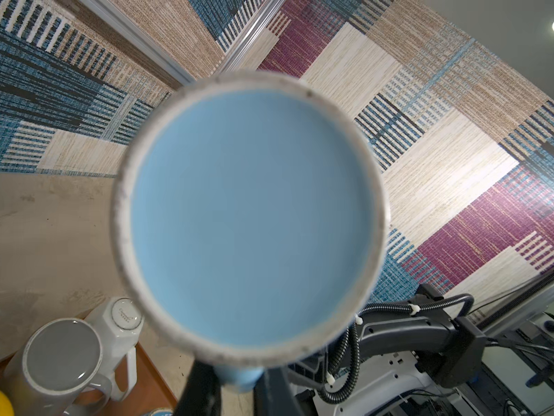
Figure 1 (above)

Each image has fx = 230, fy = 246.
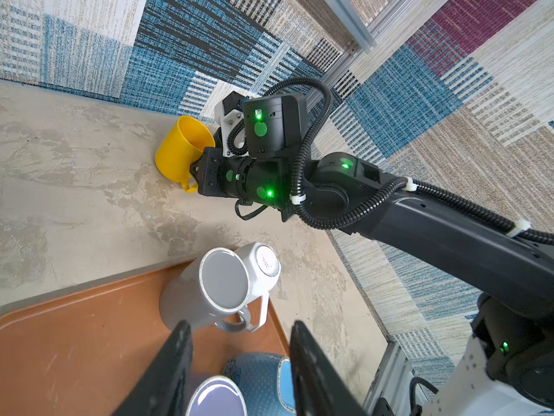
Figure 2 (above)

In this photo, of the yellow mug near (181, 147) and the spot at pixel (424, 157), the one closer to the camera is the yellow mug near (181, 147).
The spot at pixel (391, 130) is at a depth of 696 millimeters.
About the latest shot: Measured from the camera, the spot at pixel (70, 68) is 360 millimeters away.
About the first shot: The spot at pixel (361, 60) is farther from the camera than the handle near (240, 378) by 620 millimeters.
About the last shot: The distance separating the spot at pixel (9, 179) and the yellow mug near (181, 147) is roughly 232 millimeters.
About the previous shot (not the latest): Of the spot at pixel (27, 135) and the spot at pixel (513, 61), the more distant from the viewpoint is the spot at pixel (513, 61).
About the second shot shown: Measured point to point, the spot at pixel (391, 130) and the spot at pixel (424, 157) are 107 millimeters apart.
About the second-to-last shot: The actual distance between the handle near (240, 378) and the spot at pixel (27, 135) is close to 661 millimeters.
